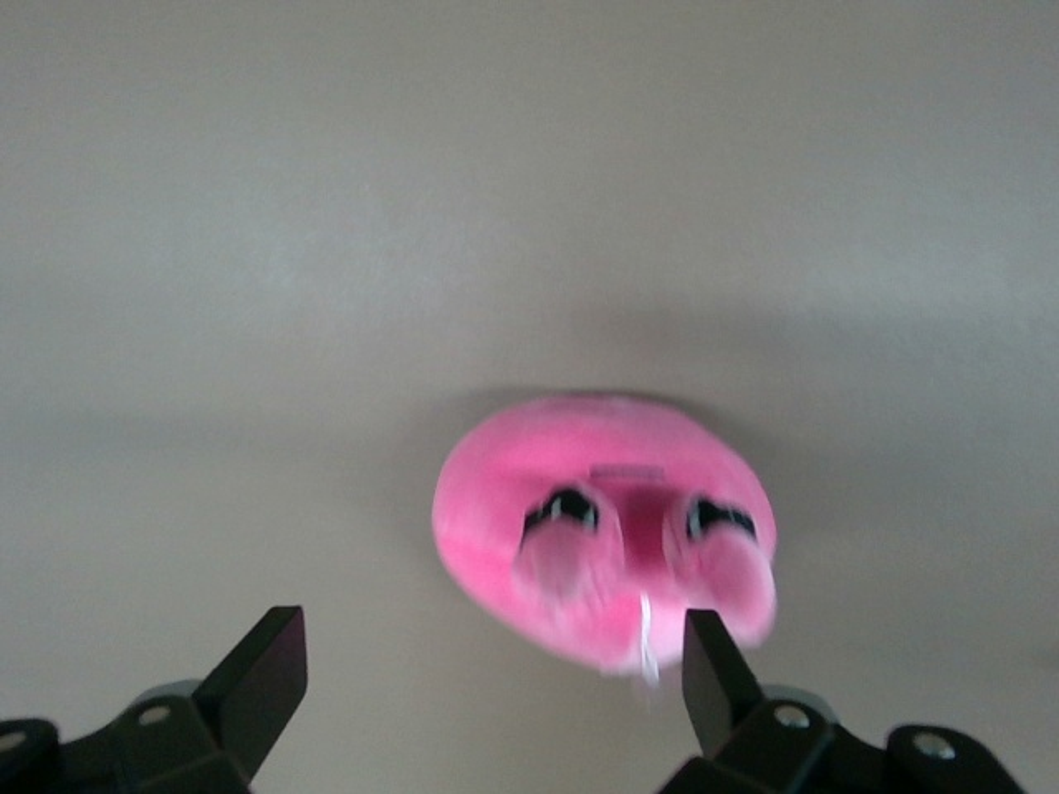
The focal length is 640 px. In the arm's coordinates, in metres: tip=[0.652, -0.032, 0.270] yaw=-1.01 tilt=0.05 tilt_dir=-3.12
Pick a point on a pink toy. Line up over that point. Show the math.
Pink toy: at (593, 516)
Spot straight below the gripper: (521, 494)
Error right in the image ≈ 0.033 m
Error up in the image ≈ -0.002 m
Image right, in the arm's axes = (cos(yaw), sin(yaw)) = (cos(-1.01), sin(-1.01)) = (0.532, -0.847)
Image up, in the arm's axes = (-sin(yaw), cos(yaw)) = (0.847, 0.532)
Move = error right × image right + error up × image up = 0.033 × (0.532, -0.847) + (-0.002) × (0.847, 0.532) = (0.016, -0.029) m
Goal = tip + move = (0.652, -0.032) + (0.016, -0.029) = (0.668, -0.061) m
Distance to move = √(0.016² + (-0.029)²) = 0.033 m
Lined up to begin with (within 0.02 m)? 0.033 ≥ 0.02, so no
